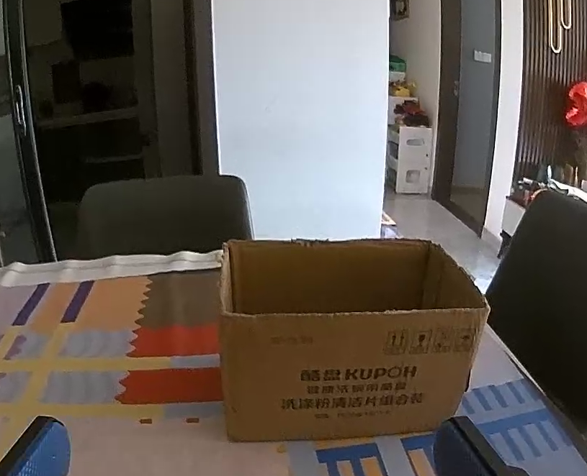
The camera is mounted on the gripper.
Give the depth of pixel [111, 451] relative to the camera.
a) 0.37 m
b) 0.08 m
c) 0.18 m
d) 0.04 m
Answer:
a
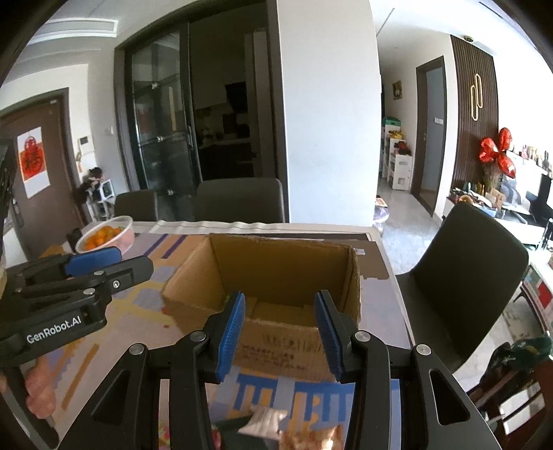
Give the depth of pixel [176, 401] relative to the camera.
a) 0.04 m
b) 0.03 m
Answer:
a
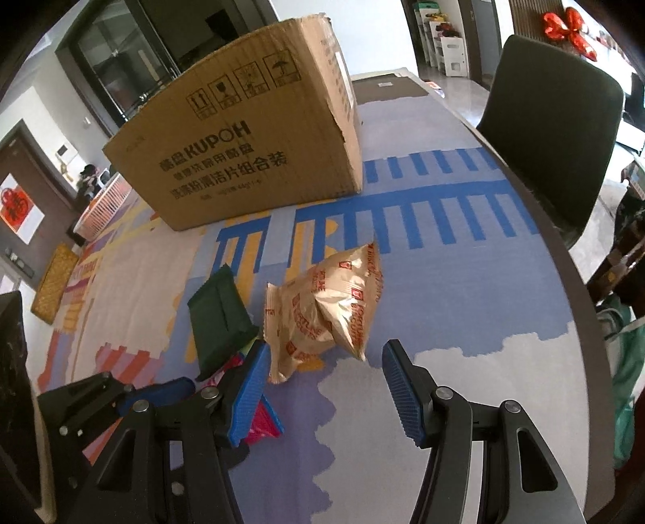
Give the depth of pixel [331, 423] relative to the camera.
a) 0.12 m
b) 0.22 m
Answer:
a
